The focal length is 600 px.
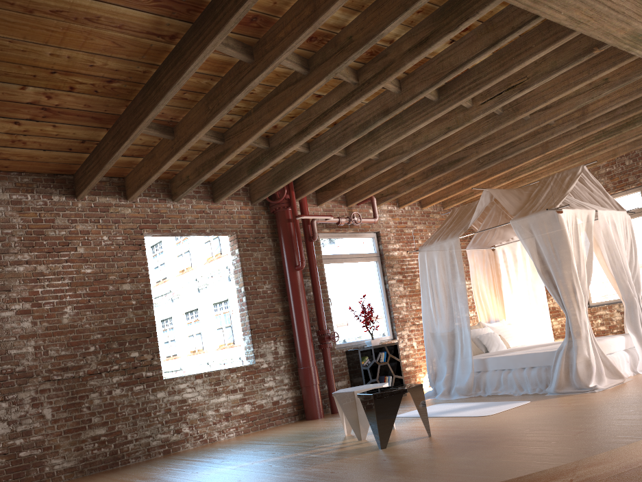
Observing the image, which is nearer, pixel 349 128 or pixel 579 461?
pixel 579 461

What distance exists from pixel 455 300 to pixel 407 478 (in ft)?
14.2

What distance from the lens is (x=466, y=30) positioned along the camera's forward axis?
5601mm

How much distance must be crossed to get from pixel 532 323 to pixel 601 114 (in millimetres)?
3197

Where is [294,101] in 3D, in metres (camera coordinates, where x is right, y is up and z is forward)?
(-0.24, 1.28, 5.78)

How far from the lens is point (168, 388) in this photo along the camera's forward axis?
727 centimetres

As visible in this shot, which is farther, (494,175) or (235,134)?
(494,175)

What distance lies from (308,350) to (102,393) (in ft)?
8.90

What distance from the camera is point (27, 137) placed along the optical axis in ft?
20.0

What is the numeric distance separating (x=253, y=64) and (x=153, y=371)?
3875mm

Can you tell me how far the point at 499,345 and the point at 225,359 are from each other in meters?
23.3

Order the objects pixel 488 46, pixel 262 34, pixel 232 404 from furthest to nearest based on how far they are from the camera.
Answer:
pixel 232 404
pixel 488 46
pixel 262 34

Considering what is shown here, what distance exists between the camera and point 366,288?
9.70m

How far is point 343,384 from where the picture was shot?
886 cm

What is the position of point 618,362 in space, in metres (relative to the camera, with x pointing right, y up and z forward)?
(3.66, -1.48, 7.16)

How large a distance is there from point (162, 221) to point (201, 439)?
276 cm

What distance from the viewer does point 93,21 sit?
4566mm

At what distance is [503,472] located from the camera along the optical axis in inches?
145

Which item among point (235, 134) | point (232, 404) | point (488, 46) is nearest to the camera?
point (488, 46)

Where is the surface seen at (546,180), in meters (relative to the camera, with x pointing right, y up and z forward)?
(2.94, 0.79, 7.87)

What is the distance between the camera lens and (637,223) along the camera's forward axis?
9644 mm

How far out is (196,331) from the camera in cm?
3259

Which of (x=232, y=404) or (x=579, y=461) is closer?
(x=579, y=461)
